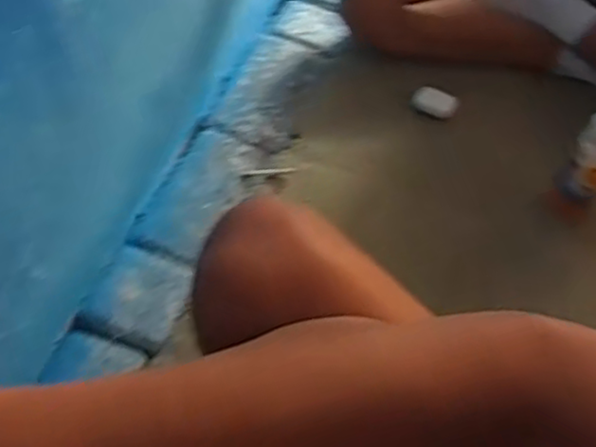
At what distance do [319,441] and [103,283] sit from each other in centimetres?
64.6

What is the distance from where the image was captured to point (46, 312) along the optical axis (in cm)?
79.1

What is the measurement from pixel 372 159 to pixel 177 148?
0.289 meters

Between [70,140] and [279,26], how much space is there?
0.552 metres

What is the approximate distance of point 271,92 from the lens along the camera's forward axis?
3.488 feet

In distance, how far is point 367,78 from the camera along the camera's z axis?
1115mm

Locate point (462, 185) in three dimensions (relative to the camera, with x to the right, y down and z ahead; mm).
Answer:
(242, -62, 1019)

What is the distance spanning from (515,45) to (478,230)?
326mm

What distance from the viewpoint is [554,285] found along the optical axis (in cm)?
92.4

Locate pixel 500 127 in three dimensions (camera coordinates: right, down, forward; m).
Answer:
(0.307, -0.150, 1.035)

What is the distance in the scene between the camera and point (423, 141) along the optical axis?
1047 mm

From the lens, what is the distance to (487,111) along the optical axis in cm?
104.8

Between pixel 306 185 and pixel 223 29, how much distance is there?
0.889 feet

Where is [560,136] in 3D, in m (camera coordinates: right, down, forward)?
(0.395, -0.135, 1.033)

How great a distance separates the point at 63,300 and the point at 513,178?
0.625 meters

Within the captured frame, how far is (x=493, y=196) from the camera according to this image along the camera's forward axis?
0.993 m

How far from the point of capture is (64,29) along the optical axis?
636 millimetres

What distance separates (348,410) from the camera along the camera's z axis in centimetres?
31.6
